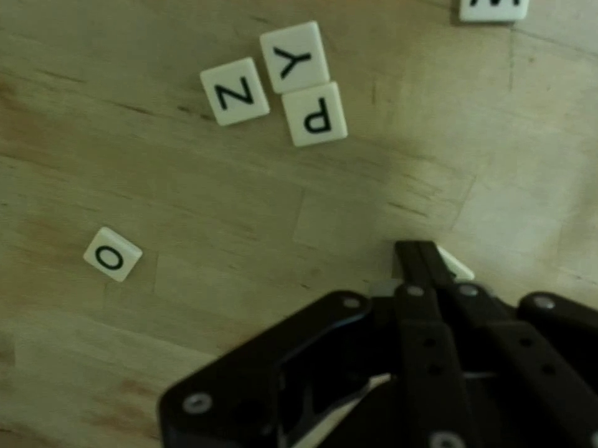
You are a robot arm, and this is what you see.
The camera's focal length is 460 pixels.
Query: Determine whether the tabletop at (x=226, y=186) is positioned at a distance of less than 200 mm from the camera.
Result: Yes.
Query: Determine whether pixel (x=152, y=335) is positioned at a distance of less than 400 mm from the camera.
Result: Yes.
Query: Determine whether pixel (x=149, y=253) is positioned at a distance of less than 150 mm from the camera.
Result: No.
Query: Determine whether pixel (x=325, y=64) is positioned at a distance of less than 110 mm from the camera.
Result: No.
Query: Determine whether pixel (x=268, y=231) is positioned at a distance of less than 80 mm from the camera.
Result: No.
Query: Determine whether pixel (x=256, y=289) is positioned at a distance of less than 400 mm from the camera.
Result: Yes.
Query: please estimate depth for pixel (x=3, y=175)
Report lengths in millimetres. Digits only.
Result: 188
